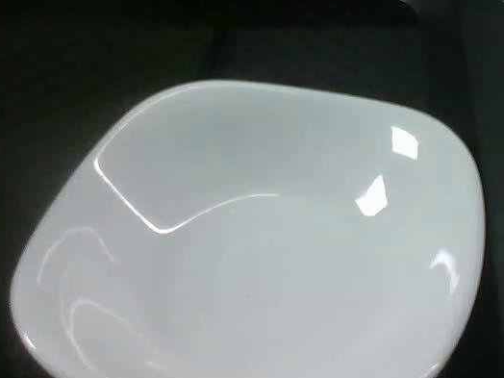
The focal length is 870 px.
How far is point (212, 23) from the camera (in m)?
0.396
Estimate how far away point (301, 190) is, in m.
0.302
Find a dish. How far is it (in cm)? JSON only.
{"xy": [253, 242], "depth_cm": 29.0}
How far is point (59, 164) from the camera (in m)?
0.326
